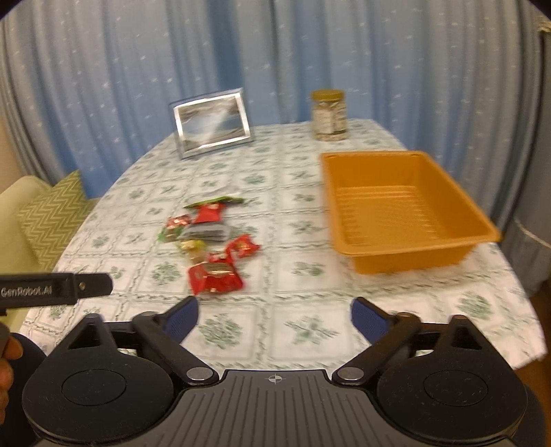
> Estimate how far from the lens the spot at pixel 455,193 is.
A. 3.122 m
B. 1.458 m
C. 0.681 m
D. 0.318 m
D
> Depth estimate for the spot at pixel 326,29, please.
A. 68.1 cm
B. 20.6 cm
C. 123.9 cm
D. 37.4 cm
A
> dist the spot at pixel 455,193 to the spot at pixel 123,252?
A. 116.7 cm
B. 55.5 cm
B
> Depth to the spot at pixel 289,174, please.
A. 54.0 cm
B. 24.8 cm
A
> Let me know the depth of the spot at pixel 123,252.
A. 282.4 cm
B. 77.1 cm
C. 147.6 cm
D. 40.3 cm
D
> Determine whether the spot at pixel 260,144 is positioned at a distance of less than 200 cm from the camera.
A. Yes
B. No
A
